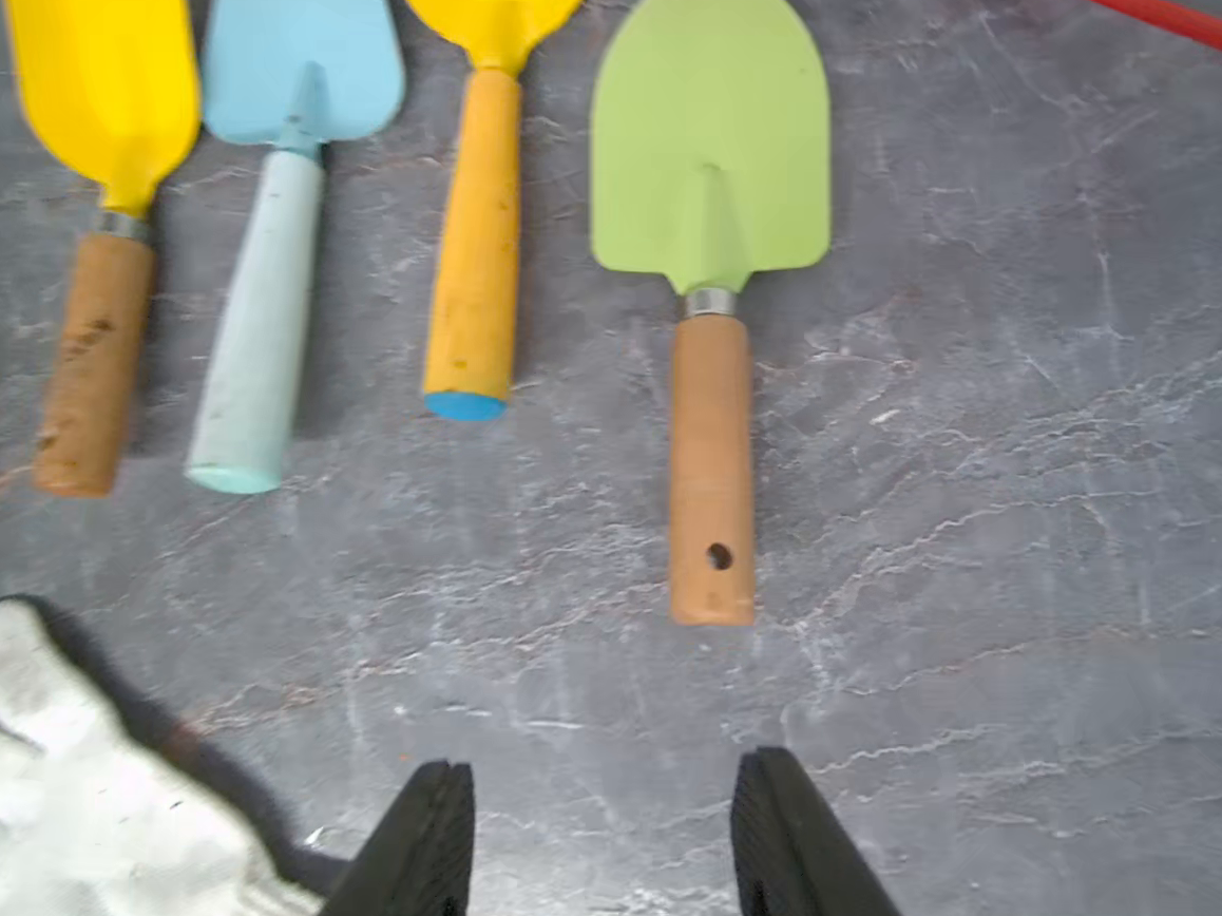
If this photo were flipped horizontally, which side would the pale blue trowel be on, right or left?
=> right
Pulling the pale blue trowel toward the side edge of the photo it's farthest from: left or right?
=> right
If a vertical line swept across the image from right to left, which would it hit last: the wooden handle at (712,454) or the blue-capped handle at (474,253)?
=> the blue-capped handle
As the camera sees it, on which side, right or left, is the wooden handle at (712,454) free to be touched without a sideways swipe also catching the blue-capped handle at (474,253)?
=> right
